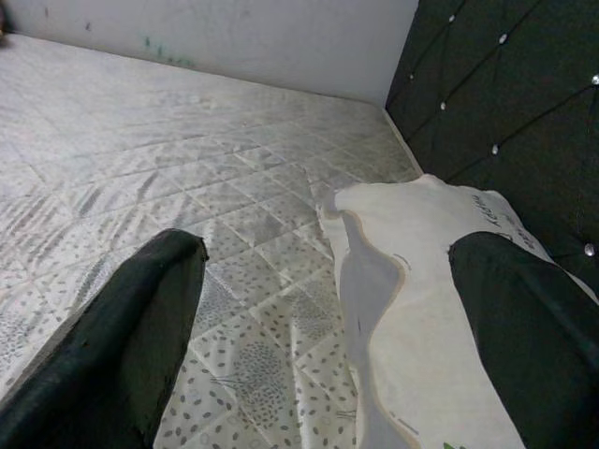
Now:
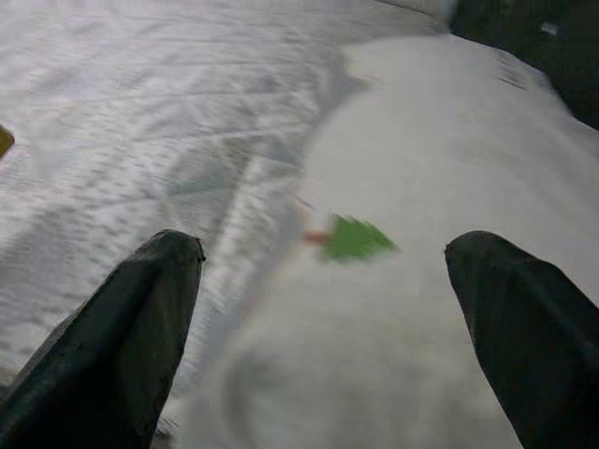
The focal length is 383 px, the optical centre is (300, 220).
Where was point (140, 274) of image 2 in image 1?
on the gripper
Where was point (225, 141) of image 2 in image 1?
[262, 312]
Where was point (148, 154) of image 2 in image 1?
[206, 353]
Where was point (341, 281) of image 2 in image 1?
out of view
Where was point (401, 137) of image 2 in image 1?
[463, 344]
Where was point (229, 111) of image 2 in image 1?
[253, 273]
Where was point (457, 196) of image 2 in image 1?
hidden
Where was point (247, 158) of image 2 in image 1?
[288, 325]
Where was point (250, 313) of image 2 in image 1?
out of view
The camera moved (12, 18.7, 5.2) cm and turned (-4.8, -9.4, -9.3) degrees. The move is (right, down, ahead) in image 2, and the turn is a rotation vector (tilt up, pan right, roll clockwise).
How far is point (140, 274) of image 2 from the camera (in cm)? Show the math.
In image 1: it moves with the camera, so can't triangulate
Depth by eye ≈ 7.1 cm
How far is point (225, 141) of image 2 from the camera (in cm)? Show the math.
In image 1: (262, 312)
Lens distortion: small
Without the rotation = (262, 312) rotated by (4.8, 9.4, 9.3) degrees = (313, 276)
Shift in y = 276 - 141 = 135 px
Pixels from centre = 276 - 220 = 56 px
Depth = (focal length × move down - pixels from centre × move ahead) / shift = (383 × 18.7 - 56 × 5.2) / 135 = (7162.1 - 291.2) / 135 = 6870.9 / 135 = 50.9 cm
